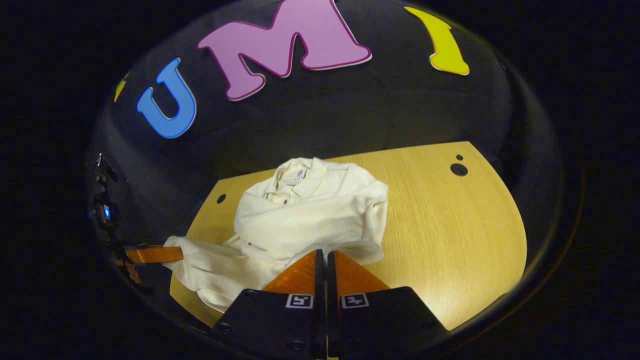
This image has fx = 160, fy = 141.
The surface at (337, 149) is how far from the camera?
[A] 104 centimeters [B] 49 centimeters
B
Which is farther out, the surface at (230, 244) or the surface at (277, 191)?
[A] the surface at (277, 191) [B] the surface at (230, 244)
A
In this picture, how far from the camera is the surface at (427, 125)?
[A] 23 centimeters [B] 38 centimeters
B
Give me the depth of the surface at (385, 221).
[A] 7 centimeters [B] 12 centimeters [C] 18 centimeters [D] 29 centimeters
D
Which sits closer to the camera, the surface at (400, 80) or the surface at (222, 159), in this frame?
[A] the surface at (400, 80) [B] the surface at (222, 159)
A
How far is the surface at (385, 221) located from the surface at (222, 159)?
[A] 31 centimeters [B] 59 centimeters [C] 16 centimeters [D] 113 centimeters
B
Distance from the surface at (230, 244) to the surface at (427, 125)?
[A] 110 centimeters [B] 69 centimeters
B
